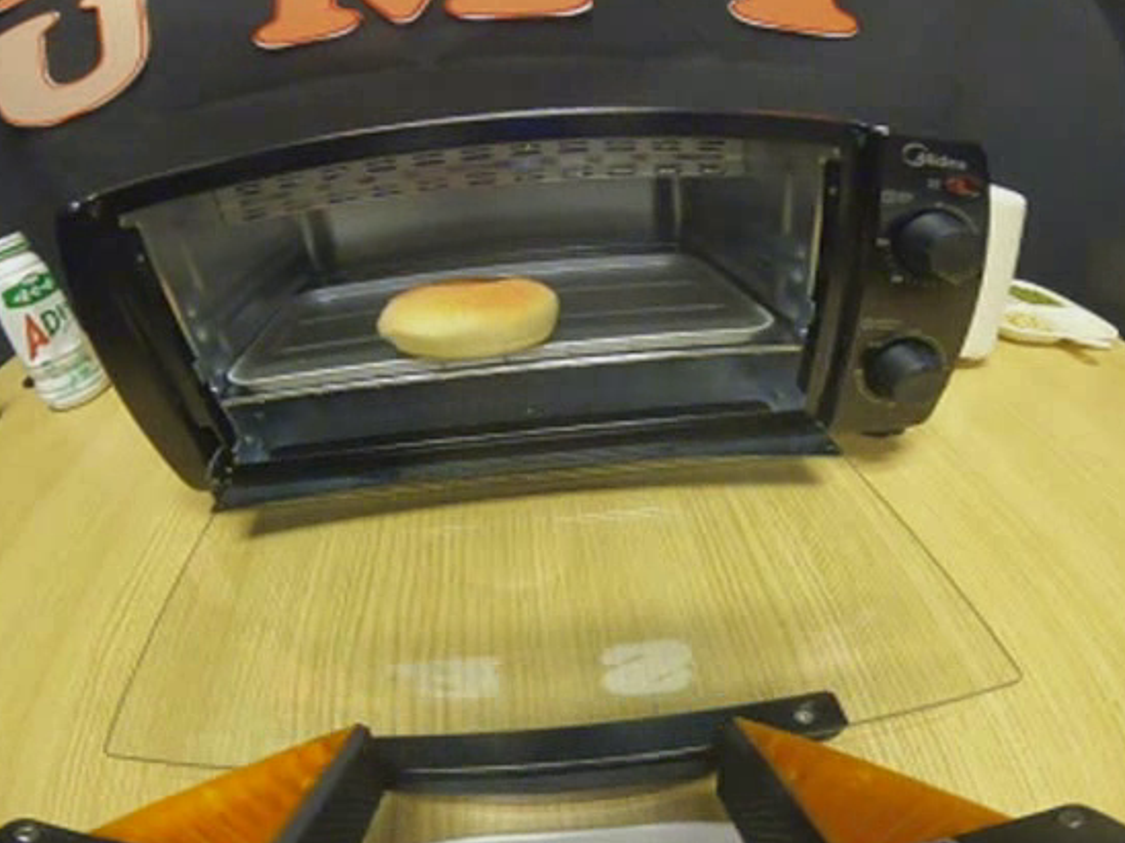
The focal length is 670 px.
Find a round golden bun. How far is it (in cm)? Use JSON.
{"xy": [467, 318], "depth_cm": 23.8}
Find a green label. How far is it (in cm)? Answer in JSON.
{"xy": [33, 294], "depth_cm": 41.4}
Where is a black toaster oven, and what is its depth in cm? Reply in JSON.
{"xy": [928, 187], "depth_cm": 20.4}
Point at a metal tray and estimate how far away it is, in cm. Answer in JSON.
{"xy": [651, 310], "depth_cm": 31.1}
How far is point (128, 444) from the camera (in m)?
0.411
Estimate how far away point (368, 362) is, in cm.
27.9
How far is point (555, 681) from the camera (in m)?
0.220
